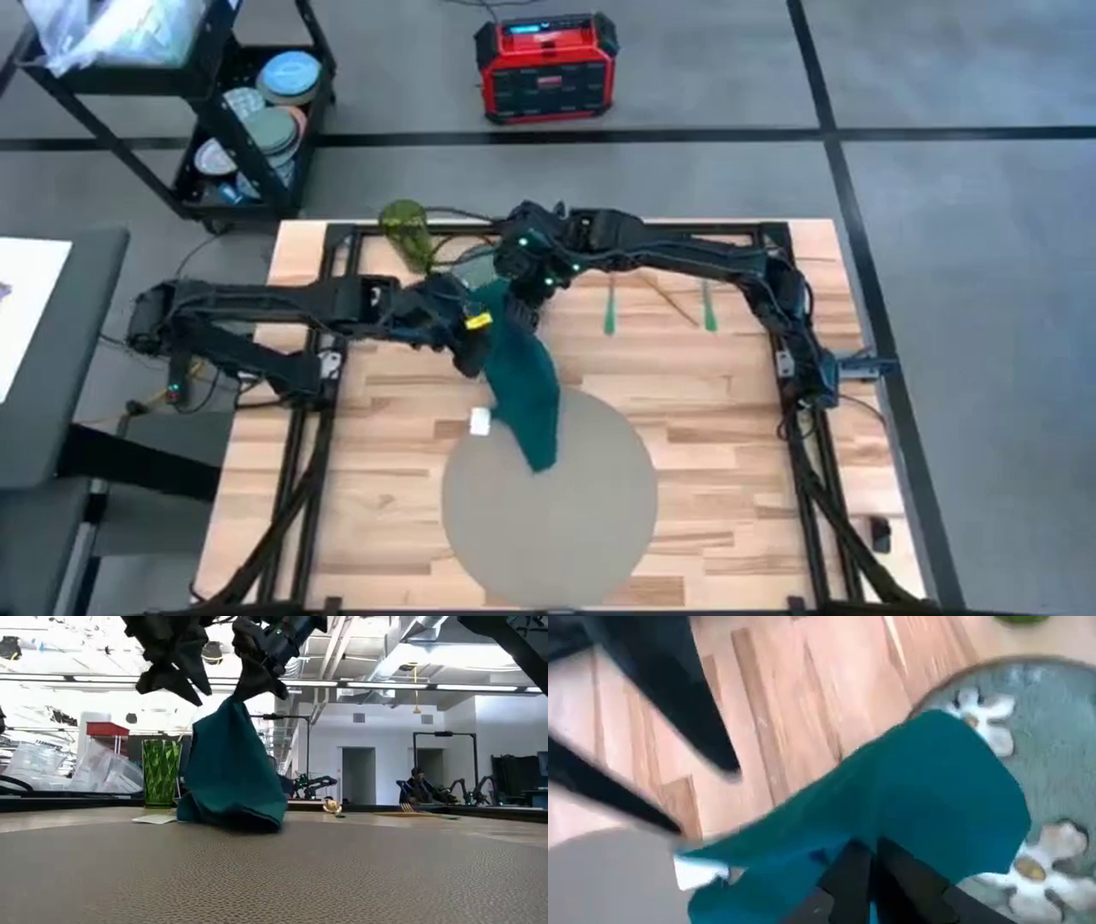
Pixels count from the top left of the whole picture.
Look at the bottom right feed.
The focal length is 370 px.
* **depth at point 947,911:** 0.060 meters
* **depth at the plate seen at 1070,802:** 0.265 meters
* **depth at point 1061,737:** 0.281 meters
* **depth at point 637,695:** 0.405 meters
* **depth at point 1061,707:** 0.286 meters
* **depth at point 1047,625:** 0.324 meters
